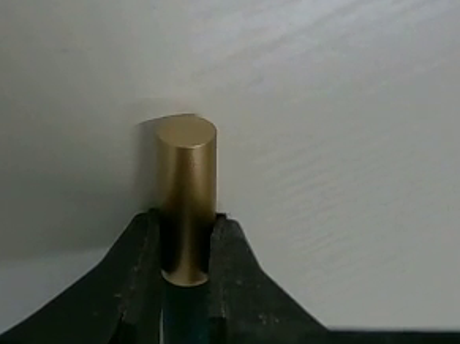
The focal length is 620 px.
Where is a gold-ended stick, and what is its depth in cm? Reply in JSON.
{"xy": [182, 183], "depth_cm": 13.4}
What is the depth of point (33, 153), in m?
0.13
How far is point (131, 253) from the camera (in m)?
0.11
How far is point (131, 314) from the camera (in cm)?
8.7
